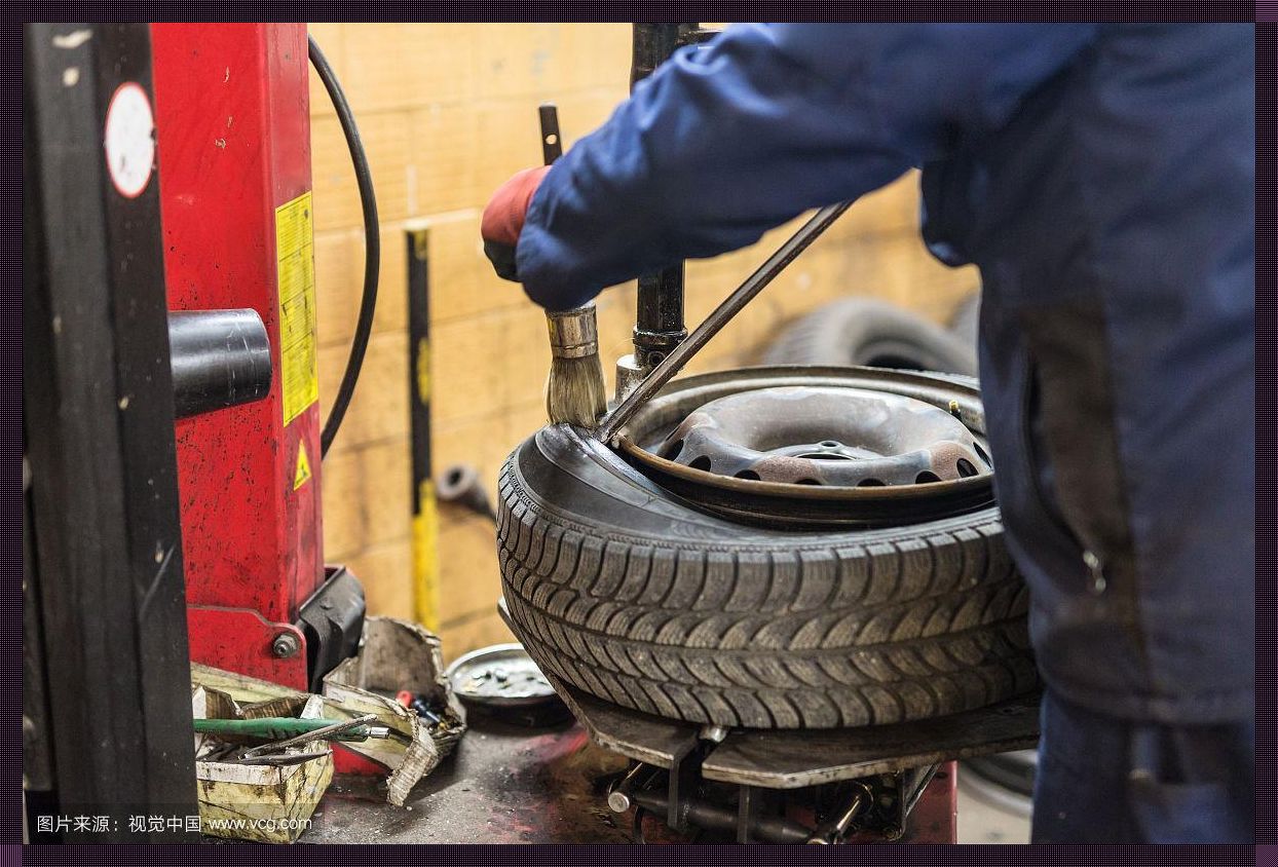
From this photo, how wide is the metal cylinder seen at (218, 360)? 0.12 meters
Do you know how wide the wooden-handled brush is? 0.05 meters
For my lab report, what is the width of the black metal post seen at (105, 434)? 0.12 meters
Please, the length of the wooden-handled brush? 0.35 meters
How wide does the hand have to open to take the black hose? 0.02 meters
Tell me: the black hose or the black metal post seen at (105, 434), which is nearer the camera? The black metal post
